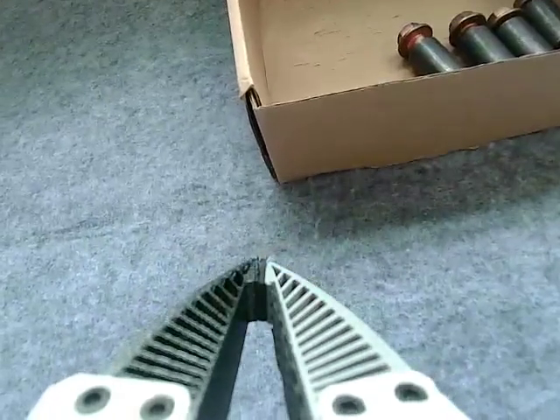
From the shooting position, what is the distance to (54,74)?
0.822 ft

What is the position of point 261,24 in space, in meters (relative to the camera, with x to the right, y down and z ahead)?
(-0.008, -0.109, 0.238)

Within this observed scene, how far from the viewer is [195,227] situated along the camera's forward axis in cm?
18.9

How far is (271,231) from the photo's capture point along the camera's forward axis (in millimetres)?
182

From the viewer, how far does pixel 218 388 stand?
0.289 feet

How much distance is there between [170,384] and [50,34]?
277 millimetres

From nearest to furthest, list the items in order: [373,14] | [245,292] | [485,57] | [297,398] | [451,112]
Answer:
[297,398], [245,292], [451,112], [485,57], [373,14]

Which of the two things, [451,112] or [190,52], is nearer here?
[451,112]

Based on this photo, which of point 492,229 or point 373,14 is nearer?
point 492,229

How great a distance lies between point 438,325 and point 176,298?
4.27 inches

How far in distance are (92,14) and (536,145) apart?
11.13 inches

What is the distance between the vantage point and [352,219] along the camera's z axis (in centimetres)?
17.9

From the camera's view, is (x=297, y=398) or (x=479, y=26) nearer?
(x=297, y=398)

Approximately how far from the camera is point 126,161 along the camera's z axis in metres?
0.214

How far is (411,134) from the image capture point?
171 mm

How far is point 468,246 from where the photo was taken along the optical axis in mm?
166

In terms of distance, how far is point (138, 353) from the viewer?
8.4cm

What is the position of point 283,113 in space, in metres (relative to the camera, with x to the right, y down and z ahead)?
(0.003, -0.035, 0.148)

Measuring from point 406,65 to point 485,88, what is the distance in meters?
0.067

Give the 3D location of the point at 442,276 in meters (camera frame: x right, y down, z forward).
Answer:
(0.068, 0.029, 0.162)

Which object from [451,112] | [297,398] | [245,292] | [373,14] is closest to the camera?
[297,398]

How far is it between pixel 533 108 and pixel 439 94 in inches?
2.00

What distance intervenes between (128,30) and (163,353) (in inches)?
9.60
